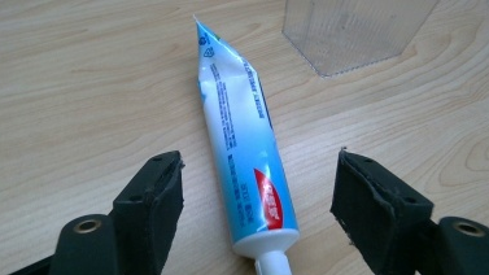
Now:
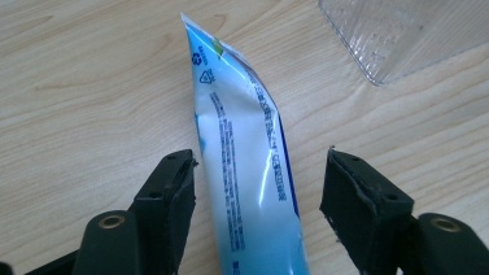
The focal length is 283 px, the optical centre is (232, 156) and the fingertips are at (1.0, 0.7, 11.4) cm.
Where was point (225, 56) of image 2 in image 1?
[221, 41]
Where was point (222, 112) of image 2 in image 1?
[218, 77]
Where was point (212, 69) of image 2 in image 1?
[212, 47]
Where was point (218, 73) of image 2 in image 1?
[216, 50]
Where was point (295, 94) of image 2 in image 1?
[268, 80]
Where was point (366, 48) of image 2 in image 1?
[314, 53]
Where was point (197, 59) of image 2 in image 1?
[203, 40]
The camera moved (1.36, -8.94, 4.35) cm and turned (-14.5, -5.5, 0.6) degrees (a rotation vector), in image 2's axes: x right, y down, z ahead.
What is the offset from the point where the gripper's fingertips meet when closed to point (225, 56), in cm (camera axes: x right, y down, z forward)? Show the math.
Same point in image 1: (221, 41)
Lens distortion: small
Without the rotation = (221, 41) rotated by (14.5, 5.5, -0.6) degrees = (247, -54)
Parallax in y = -54 - 56 = -110 px
Pixels from centre = -54 - 156 = -210 px
Depth = (focal length * move down - pixels from centre * move ahead) / parallax = (283 * (-8.94) - (-210) * 4.35) / (-110) = (-2530.02 - (-913.5)) / (-110) = -1616.52 / (-110) = 14.7 cm
Right of the camera = (x - centre x) * depth / focal length = (225 - 232) * 14.7 / 283 = -0.4 cm
Down from the camera = (y - centre y) * depth / focal length = (56 - 156) * 14.7 / 283 = -5.2 cm
From the fingertips = (right, down, depth) - fingertips = (-0.4, -5.2, 14.7) - (1.0, 0.7, 11.4) = (-1.4, -5.9, 3.3) cm
Would closing now pinch that exact spot? no
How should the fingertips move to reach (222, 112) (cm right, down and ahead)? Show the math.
Same point in image 1: (218, 77)
Lens distortion: small
Without the rotation = (218, 77) rotated by (14.5, 5.5, -0.6) degrees = (244, -8)
Parallax in y = -8 - 112 = -120 px
Pixels from centre = -8 - 156 = -164 px
Depth = (focal length * move down - pixels from centre * move ahead) / parallax = (283 * (-8.94) - (-164) * 4.35) / (-120) = (-2530.02 - (-713.4)) / (-120) = -1816.62 / (-120) = 15.1 cm
Right of the camera = (x - centre x) * depth / focal length = (222 - 232) * 15.1 / 283 = -0.5 cm
Down from the camera = (y - centre y) * depth / focal length = (112 - 156) * 15.1 / 283 = -2.3 cm
From the fingertips = (right, down, depth) - fingertips = (-0.5, -2.3, 15.1) - (1.0, 0.7, 11.4) = (-1.5, -3.0, 3.7) cm
Would closing now pinch that exact spot? no
